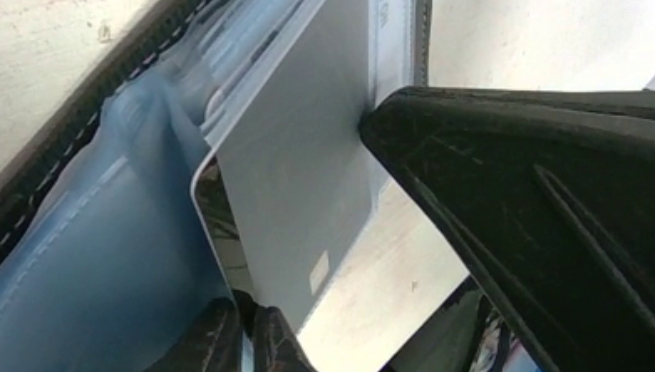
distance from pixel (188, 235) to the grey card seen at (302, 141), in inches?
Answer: 1.2 inches
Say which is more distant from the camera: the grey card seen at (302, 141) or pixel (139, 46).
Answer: The grey card seen at (302, 141)
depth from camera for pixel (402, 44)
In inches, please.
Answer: 6.5 inches
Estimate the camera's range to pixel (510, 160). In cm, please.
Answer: 15.0 centimeters
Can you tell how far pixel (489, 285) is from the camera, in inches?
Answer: 6.2 inches
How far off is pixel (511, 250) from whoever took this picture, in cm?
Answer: 15.7 centimeters
